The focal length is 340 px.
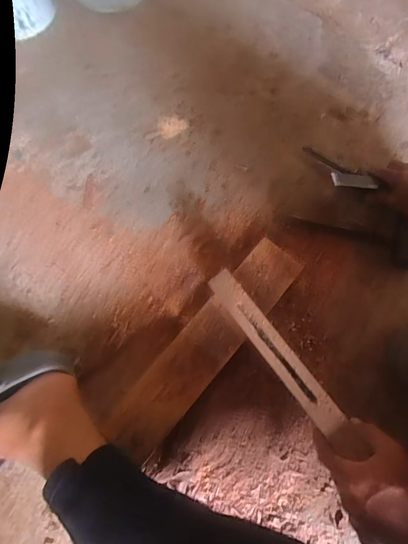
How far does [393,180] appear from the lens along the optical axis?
49.9 centimetres

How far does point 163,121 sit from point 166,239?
24.3cm

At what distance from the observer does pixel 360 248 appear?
528 mm

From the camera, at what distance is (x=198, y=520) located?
1.201 feet

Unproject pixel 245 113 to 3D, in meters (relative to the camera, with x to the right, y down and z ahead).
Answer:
(0.080, -0.307, 0.635)

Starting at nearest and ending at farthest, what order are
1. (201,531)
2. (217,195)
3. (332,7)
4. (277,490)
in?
1. (201,531)
2. (277,490)
3. (217,195)
4. (332,7)

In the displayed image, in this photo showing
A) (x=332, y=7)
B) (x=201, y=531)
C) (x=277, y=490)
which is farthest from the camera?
(x=332, y=7)

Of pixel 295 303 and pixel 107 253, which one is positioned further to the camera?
pixel 107 253

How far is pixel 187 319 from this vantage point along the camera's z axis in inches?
21.78

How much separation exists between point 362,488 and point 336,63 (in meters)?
0.716

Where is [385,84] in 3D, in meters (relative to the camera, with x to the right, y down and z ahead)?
(0.355, -0.370, 0.605)

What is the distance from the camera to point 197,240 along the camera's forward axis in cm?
59.1

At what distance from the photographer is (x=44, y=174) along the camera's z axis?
0.671 m

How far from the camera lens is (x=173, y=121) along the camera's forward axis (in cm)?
65.9

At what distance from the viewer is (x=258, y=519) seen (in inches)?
19.12

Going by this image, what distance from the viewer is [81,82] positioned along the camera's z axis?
713 mm

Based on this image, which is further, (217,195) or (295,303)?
(217,195)

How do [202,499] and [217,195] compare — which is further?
[217,195]

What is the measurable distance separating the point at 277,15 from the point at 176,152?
1.329ft

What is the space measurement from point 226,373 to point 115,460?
0.569 feet

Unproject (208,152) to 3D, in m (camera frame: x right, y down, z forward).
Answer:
(0.011, -0.225, 0.627)

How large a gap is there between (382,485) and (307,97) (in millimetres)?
627

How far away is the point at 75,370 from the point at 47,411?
0.099 meters
